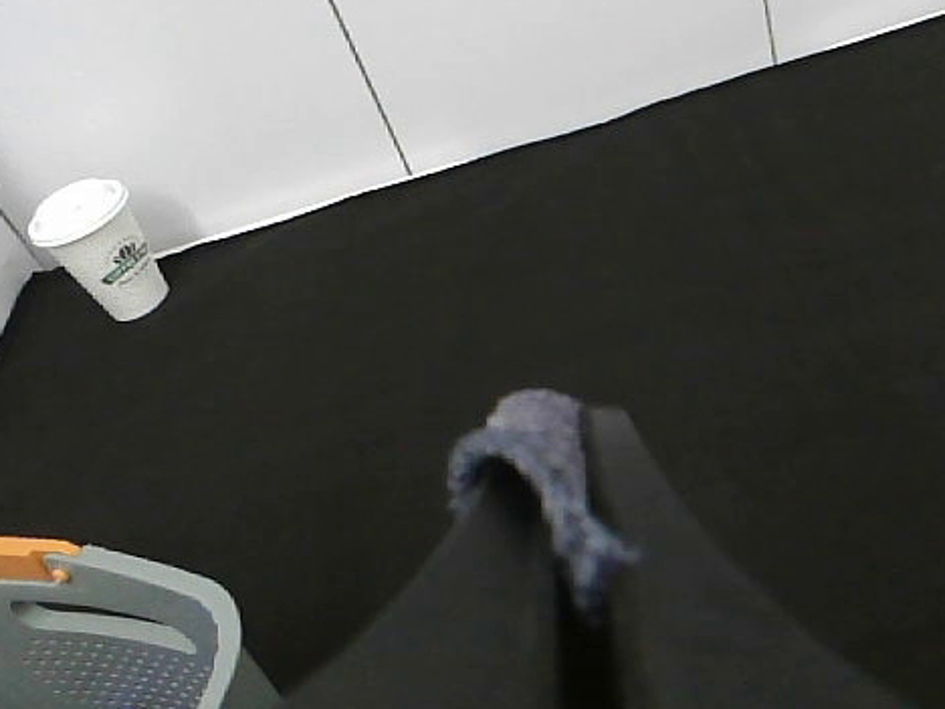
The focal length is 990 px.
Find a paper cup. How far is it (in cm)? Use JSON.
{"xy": [87, 225], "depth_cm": 90.7}
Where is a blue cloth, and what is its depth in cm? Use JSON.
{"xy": [532, 431], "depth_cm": 10.8}
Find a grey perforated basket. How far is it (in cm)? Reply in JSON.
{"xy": [33, 663], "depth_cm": 55.1}
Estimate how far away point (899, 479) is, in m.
0.605
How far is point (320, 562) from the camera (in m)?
0.674
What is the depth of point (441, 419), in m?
0.749
